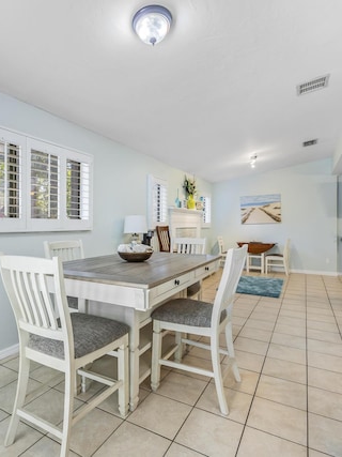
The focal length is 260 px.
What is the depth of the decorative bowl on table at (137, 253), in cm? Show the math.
Endpoints: (117, 252), (153, 252)
True span ≈ 30.4 cm
Span in pixels = 153 − 117 = 36 px
Distance = focal length × true span ÷ span in pixels = 260 × 30.4 ÷ 36 = 219.6 cm
